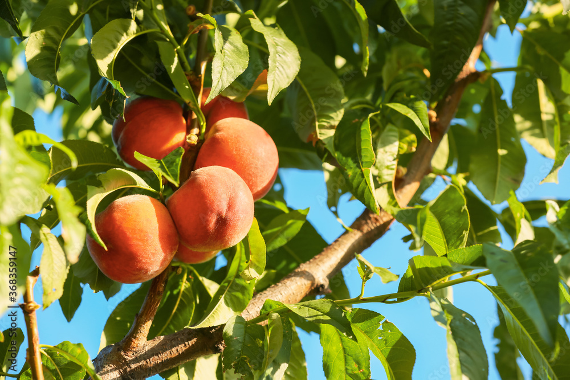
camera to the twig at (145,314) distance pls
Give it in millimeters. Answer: approx. 541 mm
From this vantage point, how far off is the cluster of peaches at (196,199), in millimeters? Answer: approx. 505 mm
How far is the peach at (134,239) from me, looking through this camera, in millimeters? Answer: approx. 488 mm
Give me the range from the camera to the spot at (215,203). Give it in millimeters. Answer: approx. 501 mm
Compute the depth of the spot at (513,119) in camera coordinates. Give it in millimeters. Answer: approx. 803 mm
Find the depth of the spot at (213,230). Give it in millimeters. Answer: approx. 507 mm
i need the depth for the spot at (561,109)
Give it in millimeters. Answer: approx. 768 mm
